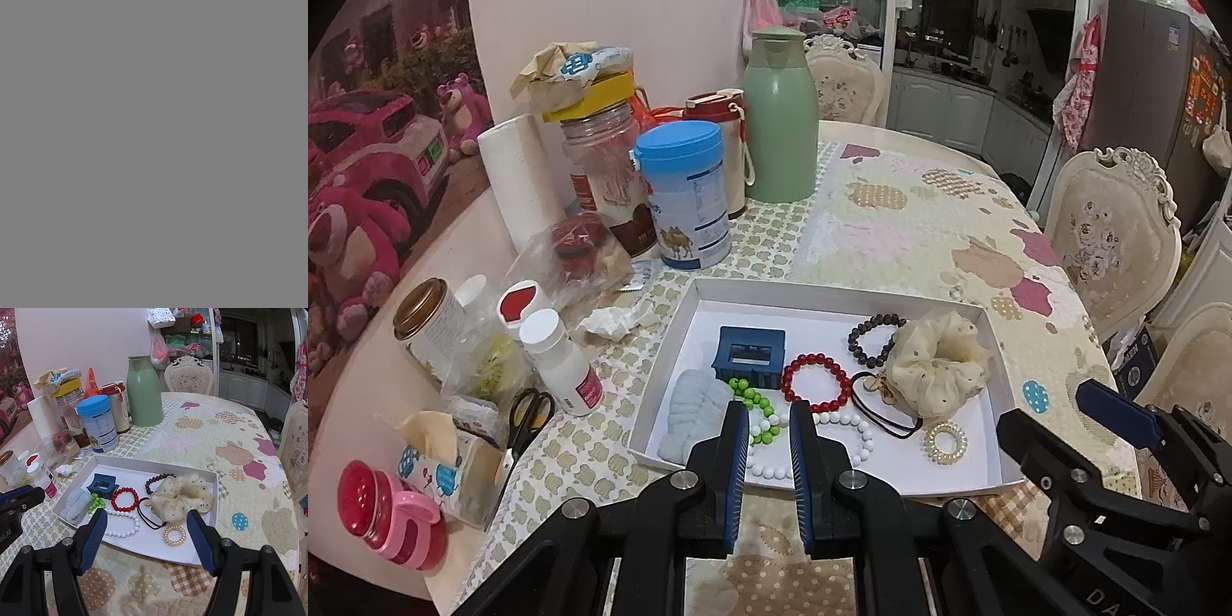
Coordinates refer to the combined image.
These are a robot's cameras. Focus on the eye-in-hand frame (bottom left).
**Which one is closer to the lens, the large cream scrunchie seen at (182, 496) or the blue-lidded can seen at (97, 424), in this image?**
The large cream scrunchie is closest.

**Which one is closer to the lens, the shallow white tray seen at (93, 465) or the green thermos seen at (143, 394), in this image?**
The shallow white tray is closest.

**Which one is closer to the lens, the worktop seen at (202, 441) or the pale blue scrunchie seen at (76, 504), in this image?**
The pale blue scrunchie is closest.

**Which one is closer to the lens, the white bottle seen at (44, 482) or the paper towel roll seen at (42, 416), in this image?**
The white bottle is closest.

**Which one is closer to the lens, the surface at (143, 530) or the surface at (157, 409), in this image?**
The surface at (143, 530) is closest.

**Which one is closer to the lens, the surface at (197, 385) or the surface at (109, 448), in this image?**
The surface at (109, 448) is closest.

**Is the surface at (61, 471) less than 30in from the camera?**
Yes

